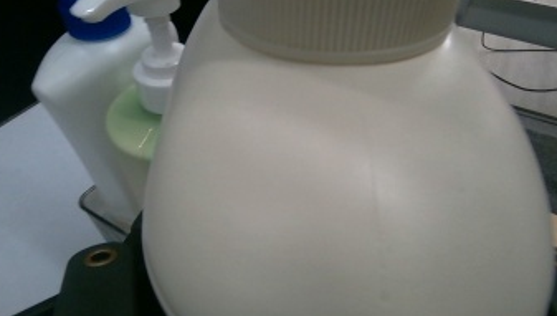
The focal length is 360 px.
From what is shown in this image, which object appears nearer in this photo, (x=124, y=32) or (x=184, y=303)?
(x=184, y=303)

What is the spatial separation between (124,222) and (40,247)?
5.13 inches

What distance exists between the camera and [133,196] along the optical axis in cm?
26.2

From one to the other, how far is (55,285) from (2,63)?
462 mm

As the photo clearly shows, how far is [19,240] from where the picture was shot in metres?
0.348

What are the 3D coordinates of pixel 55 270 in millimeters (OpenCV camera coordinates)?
(-208, 105, 327)

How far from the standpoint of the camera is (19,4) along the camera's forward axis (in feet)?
1.901

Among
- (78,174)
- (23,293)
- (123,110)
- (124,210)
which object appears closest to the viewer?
(123,110)

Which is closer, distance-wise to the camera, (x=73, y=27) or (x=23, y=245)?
(x=73, y=27)

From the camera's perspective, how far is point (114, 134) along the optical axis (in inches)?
7.33

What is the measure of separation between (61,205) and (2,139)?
0.509 feet

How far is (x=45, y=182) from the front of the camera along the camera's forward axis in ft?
1.306

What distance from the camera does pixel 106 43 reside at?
208 millimetres

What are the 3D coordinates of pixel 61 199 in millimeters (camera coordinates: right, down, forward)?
(-235, 45, 383)

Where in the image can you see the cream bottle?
(347,192)

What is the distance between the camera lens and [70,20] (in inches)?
8.04

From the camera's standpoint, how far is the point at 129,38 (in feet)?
0.696

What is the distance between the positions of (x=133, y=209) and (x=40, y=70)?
119 millimetres
